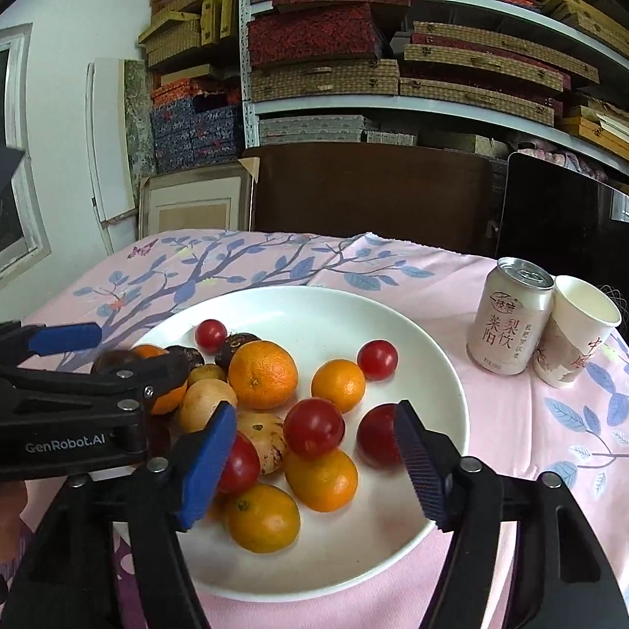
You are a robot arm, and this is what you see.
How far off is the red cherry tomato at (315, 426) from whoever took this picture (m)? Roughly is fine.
Approximately 0.13 m.

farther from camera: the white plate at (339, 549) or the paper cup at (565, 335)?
The paper cup is farther.

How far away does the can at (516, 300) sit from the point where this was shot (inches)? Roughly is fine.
Depth: 7 in.

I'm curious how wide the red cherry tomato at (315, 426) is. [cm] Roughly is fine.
Around 3 cm across.

